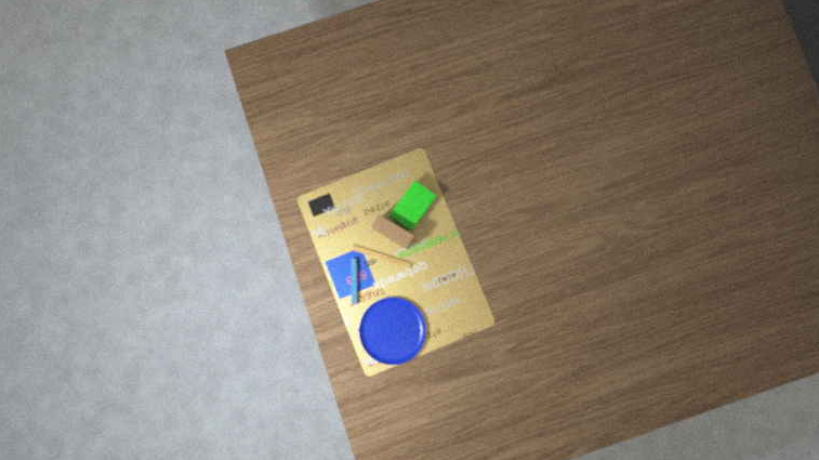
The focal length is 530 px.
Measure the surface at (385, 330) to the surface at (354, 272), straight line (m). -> 0.146 metres
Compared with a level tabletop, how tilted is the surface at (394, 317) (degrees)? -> 0 degrees
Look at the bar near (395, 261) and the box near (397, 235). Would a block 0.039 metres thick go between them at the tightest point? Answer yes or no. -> No
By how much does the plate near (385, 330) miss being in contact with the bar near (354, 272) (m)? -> 0.025 metres
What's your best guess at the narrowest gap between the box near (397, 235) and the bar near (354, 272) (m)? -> 0.075 metres
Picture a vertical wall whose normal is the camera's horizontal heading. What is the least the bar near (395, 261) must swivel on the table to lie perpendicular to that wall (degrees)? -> 75 degrees
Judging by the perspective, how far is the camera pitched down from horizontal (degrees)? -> 84 degrees
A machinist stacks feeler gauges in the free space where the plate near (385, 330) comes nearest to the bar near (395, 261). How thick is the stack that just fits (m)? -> 0.069 metres
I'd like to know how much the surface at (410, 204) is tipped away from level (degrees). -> 0 degrees
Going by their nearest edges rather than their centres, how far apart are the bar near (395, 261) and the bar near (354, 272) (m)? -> 0.016 metres
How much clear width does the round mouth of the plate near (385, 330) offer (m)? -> 0.143 metres
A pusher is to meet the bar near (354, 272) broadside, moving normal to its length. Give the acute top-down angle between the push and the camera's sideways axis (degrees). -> 4 degrees
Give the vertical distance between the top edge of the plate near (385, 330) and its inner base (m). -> 0.009 metres
